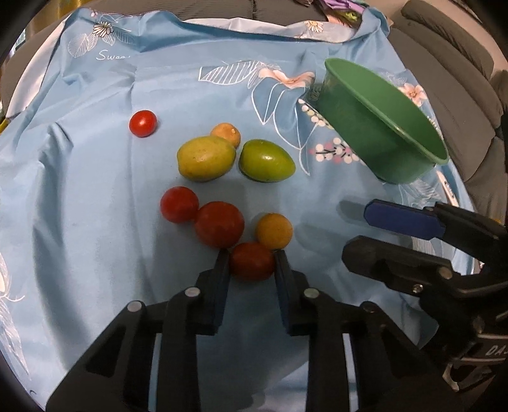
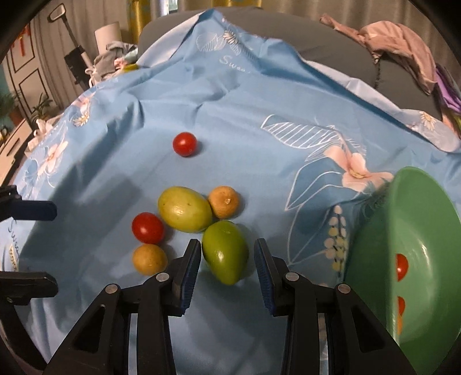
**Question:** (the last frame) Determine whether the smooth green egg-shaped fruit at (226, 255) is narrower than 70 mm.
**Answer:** Yes.

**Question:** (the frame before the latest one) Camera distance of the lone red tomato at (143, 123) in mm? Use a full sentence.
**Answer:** Seen from the camera, the lone red tomato at (143, 123) lies at a depth of 148 mm.

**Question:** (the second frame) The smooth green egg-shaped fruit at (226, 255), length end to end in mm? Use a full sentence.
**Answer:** The longest side of the smooth green egg-shaped fruit at (226, 255) is approximately 41 mm.

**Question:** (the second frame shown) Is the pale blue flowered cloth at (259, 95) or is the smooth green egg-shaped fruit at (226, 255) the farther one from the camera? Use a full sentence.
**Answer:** Depth comparison of the pale blue flowered cloth at (259, 95) and the smooth green egg-shaped fruit at (226, 255): the farther is the pale blue flowered cloth.

